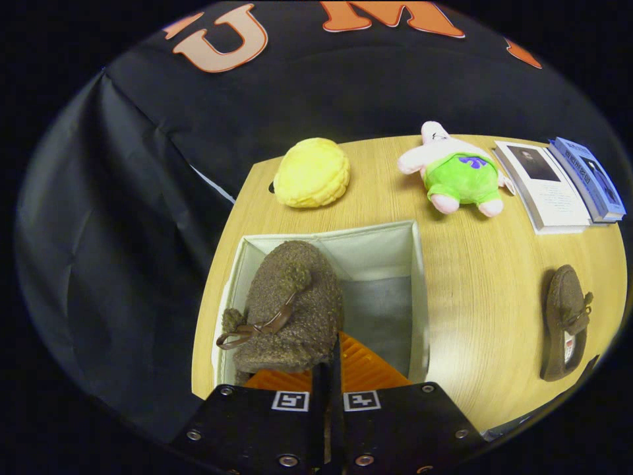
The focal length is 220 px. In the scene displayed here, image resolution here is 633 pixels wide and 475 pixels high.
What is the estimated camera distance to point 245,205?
0.570 metres

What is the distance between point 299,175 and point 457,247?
0.308 metres

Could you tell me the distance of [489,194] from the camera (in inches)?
9.82

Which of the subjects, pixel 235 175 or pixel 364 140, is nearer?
pixel 364 140

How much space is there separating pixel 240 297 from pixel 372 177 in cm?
38.0

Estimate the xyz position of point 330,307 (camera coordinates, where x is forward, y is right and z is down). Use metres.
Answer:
(0.137, 0.009, 0.054)

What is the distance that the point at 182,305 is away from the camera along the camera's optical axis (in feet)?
2.364

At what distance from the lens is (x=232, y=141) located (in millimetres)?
682

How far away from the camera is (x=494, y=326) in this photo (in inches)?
8.30

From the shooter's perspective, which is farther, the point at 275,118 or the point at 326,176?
the point at 275,118

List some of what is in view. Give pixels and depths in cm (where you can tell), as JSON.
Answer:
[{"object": "open box", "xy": [421, 291]}, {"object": "table", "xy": [480, 263], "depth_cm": 27.0}]

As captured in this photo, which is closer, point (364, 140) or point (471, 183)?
point (471, 183)

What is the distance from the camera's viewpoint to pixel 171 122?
56.7cm

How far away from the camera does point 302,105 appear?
517 millimetres

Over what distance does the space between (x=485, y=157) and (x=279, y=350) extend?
0.383 m

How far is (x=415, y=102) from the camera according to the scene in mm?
421

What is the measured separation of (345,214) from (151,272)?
733mm

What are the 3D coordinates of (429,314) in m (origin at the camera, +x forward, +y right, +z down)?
(0.267, 0.165, 0.128)
